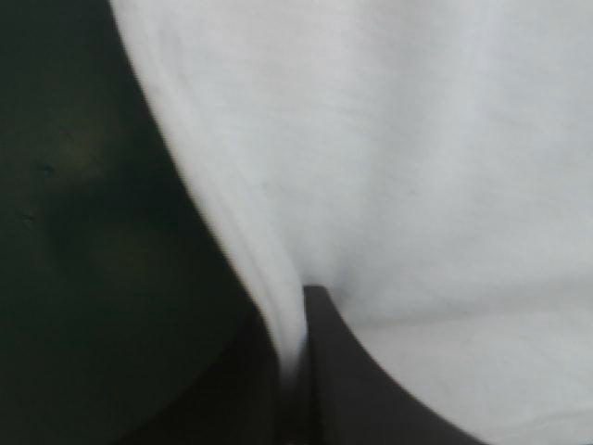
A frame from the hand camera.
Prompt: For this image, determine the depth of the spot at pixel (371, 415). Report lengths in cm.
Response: 6.5cm

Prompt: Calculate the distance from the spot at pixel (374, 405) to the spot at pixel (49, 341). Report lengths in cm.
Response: 9.2cm

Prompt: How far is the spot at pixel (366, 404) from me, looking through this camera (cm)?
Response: 6.8cm

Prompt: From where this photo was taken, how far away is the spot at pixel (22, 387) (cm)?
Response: 12.6cm

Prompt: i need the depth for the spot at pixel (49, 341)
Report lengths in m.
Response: 0.121m

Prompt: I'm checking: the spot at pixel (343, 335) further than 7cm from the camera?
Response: Yep

